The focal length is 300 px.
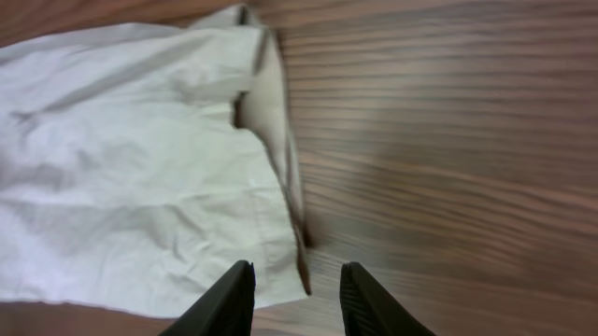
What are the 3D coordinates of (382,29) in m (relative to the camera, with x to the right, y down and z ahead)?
(0.065, -0.104, 0.228)

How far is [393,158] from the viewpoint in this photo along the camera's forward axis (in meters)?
0.24

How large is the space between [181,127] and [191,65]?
5.4 centimetres

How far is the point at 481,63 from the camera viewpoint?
213 millimetres

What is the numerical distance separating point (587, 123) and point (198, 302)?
26.1 centimetres

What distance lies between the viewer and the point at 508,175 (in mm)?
218

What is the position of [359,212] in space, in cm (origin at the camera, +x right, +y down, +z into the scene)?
(5.3, 3.8, 25.3)

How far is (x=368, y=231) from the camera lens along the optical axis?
253 millimetres

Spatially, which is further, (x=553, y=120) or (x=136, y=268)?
(x=136, y=268)

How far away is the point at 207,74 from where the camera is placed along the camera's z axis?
0.840 feet

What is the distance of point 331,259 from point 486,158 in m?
0.15

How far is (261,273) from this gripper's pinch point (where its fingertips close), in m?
0.18

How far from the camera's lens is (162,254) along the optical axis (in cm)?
29.5

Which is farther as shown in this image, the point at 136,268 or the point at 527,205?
the point at 136,268

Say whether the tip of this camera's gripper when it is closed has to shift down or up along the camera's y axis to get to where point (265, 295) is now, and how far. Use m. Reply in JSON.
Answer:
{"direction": "down", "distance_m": 0.079}

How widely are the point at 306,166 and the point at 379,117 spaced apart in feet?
0.24

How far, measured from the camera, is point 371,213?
250mm

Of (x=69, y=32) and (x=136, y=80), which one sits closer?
(x=136, y=80)

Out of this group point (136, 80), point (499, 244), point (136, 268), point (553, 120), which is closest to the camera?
point (553, 120)

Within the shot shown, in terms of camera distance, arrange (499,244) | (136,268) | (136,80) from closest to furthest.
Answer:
(499,244) → (136,80) → (136,268)

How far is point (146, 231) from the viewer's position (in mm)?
298

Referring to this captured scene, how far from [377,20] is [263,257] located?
8.41 inches

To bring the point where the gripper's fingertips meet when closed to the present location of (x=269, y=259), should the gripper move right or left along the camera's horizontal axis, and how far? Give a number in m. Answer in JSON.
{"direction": "left", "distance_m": 0.023}

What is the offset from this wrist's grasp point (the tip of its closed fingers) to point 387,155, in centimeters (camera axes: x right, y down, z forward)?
(7.2, -4.4, 14.6)

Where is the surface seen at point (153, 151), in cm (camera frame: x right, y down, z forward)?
(-13.2, -1.4, 28.0)

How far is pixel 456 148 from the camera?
226 mm

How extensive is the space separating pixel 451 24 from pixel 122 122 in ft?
0.95
